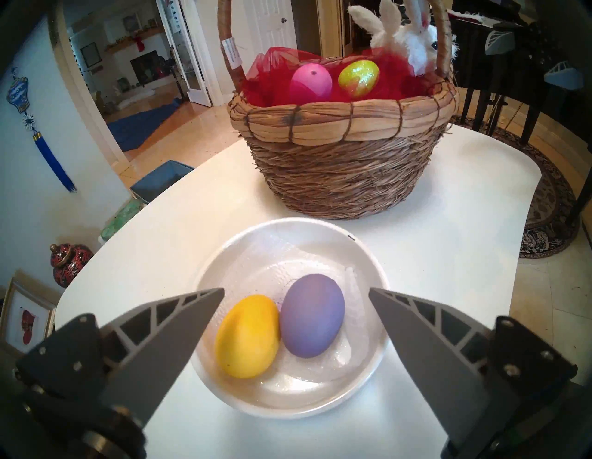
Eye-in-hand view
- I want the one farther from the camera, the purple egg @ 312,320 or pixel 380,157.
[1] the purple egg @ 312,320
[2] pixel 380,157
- 2
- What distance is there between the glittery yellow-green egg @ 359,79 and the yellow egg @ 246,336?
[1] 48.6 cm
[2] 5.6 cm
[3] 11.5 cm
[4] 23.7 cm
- 4
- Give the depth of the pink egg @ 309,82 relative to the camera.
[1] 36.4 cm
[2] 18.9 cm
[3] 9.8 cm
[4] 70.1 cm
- 2
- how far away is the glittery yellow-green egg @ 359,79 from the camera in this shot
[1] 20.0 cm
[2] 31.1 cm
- 1
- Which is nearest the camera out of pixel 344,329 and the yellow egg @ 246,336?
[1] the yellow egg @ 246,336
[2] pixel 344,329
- 1
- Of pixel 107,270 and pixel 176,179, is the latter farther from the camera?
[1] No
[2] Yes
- 2
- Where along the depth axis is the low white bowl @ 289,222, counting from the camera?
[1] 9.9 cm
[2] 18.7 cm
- 2
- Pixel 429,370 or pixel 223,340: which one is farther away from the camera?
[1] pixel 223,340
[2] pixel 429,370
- 1
